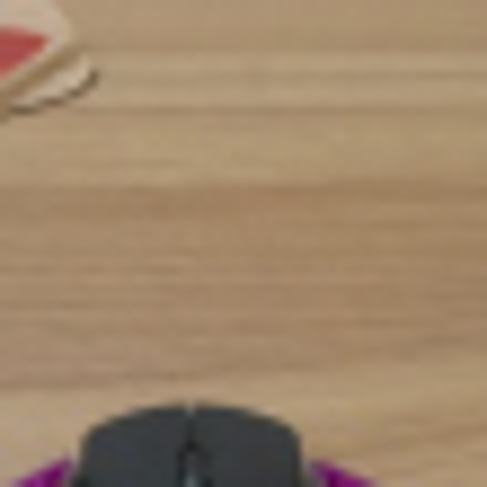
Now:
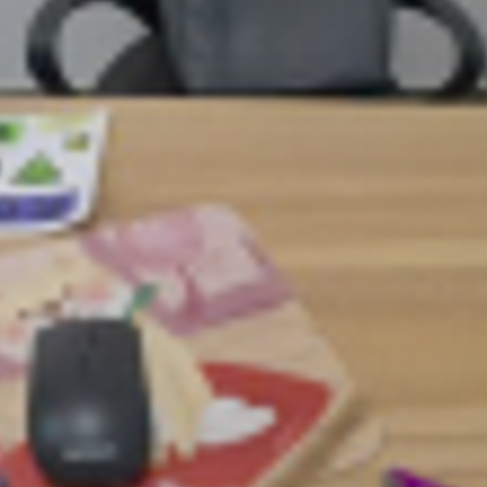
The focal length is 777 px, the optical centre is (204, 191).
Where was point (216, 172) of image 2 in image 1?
out of view
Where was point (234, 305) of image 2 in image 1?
out of view
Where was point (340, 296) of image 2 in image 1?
out of view
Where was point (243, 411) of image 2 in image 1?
out of view
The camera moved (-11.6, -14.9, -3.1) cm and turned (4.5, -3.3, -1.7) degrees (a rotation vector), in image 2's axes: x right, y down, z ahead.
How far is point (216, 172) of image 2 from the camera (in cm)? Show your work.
In image 1: out of view, so can't triangulate
Depth ≈ 53.9 cm
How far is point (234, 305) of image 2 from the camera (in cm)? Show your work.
In image 1: out of view, so can't triangulate
Depth ≈ 44.0 cm
